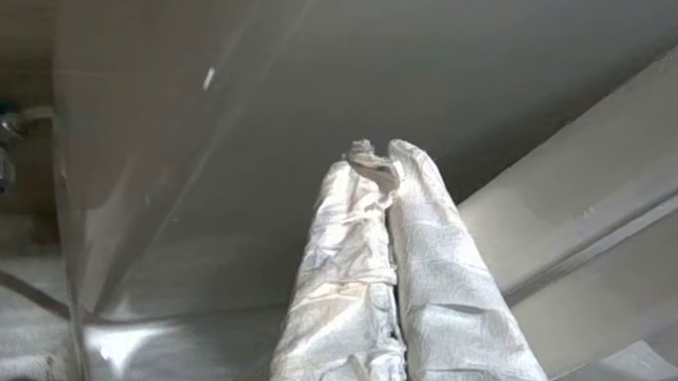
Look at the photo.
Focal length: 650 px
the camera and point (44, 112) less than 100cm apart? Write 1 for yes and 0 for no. 1
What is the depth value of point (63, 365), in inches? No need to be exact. 26in
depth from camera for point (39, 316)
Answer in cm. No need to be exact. 66cm
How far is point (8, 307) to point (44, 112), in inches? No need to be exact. 10in
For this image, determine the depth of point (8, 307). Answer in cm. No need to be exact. 65cm
